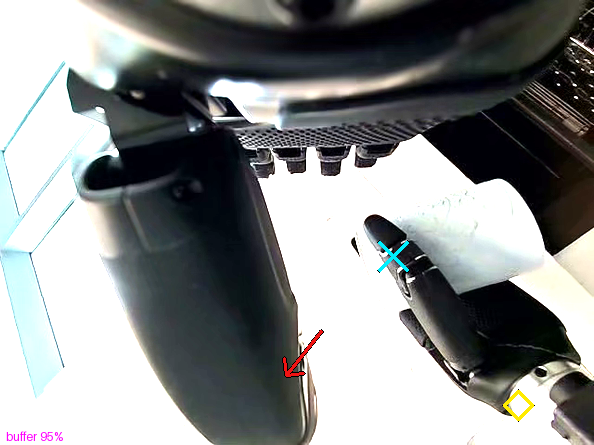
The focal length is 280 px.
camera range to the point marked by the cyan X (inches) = 7.3
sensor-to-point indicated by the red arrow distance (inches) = 2.8
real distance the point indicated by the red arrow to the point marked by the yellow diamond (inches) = 6.2
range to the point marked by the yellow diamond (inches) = 6.0
